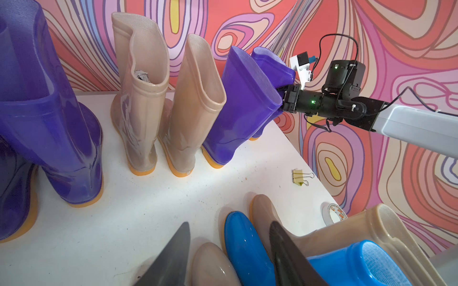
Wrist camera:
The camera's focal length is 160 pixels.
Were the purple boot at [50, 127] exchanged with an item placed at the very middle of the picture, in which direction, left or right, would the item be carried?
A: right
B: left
B: left
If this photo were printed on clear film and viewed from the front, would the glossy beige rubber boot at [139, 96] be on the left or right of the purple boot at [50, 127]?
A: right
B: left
A: right
